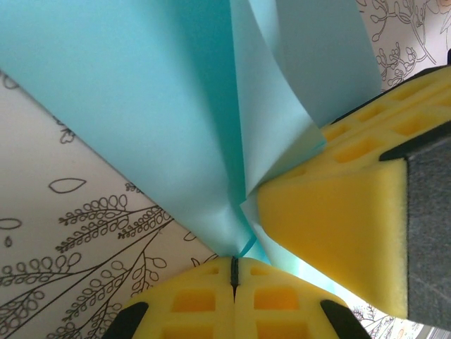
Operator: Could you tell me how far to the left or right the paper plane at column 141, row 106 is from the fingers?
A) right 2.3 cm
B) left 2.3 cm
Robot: B
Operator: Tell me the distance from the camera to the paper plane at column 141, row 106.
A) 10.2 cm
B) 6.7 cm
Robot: B
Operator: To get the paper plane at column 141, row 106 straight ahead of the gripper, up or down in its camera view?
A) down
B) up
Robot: B
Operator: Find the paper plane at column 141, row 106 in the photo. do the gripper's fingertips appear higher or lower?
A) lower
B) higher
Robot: A
